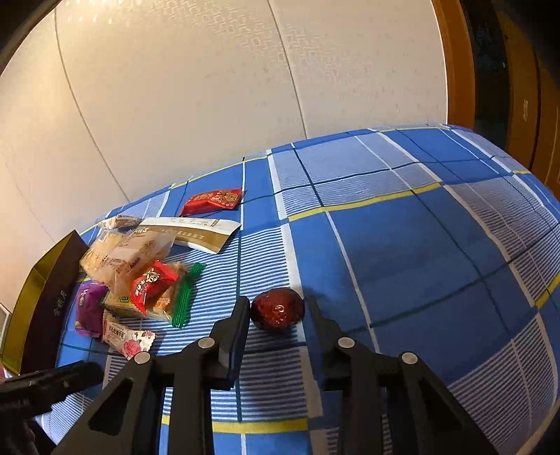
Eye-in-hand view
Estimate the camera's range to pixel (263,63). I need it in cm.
25 centimetres
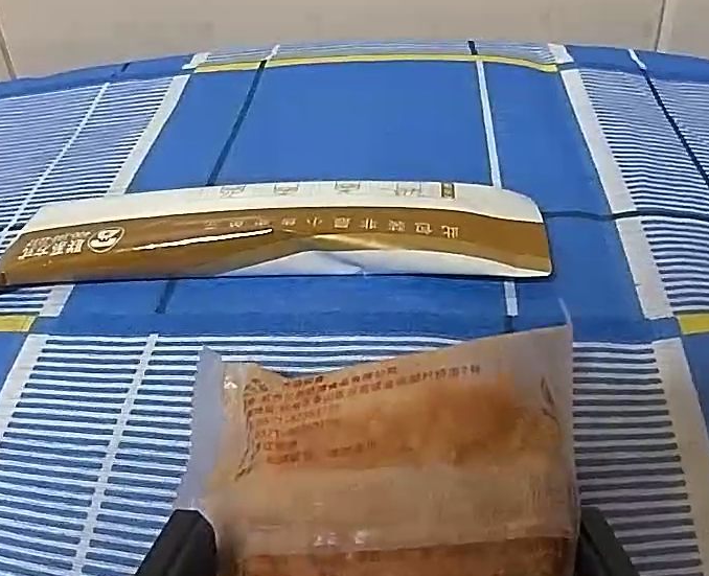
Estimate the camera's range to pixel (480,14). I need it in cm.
32 centimetres
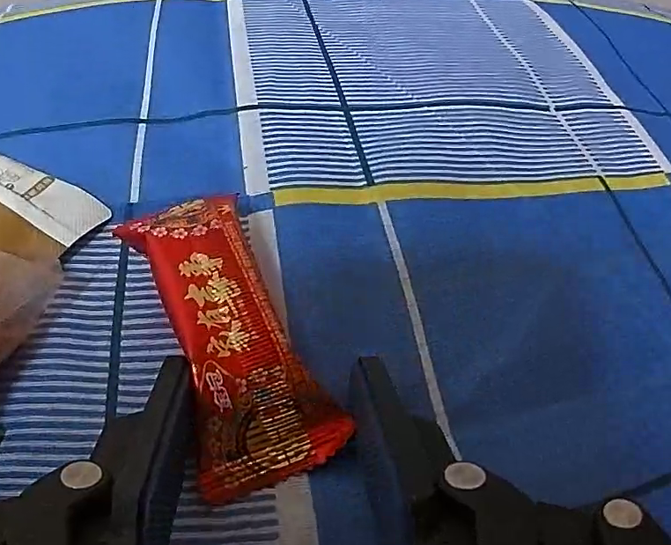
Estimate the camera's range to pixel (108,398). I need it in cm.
12 centimetres
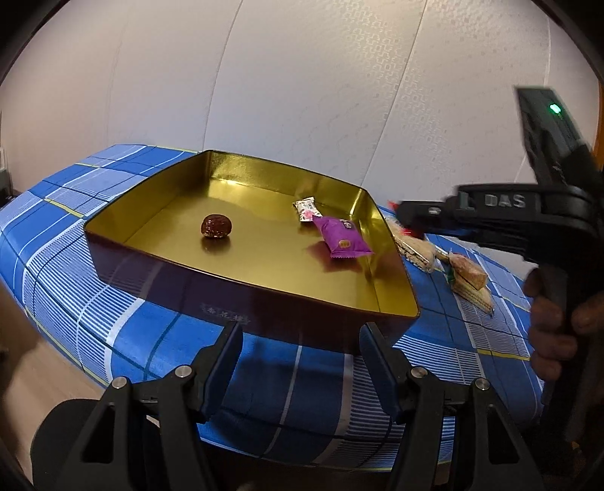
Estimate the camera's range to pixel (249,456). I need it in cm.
10 centimetres
